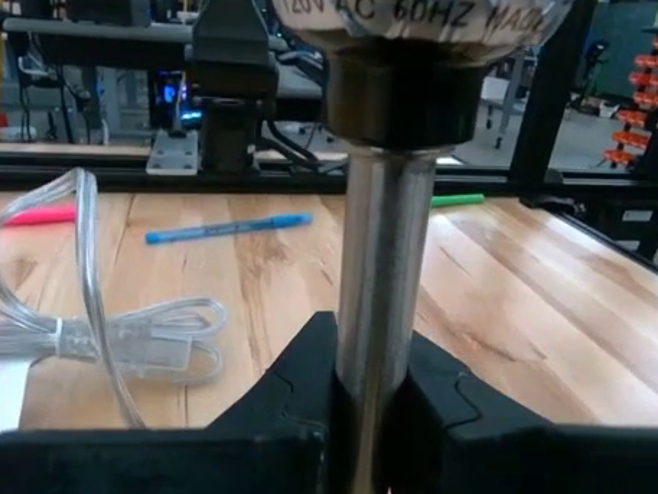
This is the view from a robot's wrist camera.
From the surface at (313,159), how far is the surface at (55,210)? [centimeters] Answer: Around 24.5 centimeters.
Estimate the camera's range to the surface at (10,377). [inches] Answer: It's 8.0 inches away.
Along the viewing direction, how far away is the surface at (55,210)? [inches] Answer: About 13.8 inches.
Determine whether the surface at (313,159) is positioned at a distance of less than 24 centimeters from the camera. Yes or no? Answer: no
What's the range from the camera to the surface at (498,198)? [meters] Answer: I'd estimate 0.531 meters.
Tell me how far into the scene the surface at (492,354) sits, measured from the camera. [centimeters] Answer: Its depth is about 27.6 centimeters.
